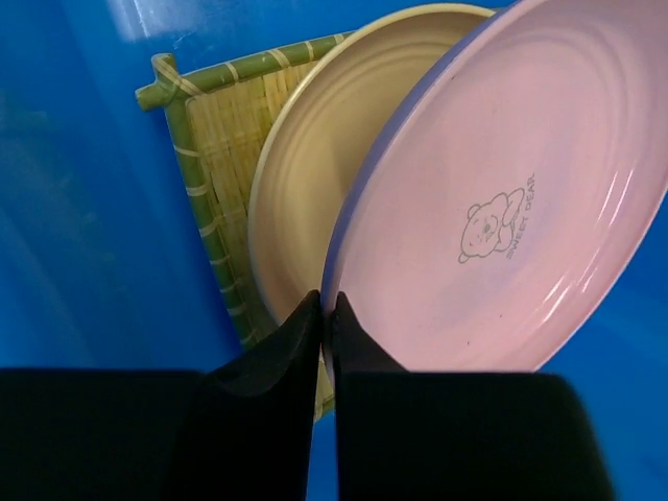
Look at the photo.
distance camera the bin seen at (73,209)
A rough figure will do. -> about 18cm
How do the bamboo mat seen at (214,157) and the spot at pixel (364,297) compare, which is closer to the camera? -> the spot at pixel (364,297)
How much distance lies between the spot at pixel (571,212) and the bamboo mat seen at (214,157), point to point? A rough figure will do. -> about 17cm
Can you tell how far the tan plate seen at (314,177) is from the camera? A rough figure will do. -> about 20cm
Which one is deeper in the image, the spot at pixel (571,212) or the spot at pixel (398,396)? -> the spot at pixel (571,212)
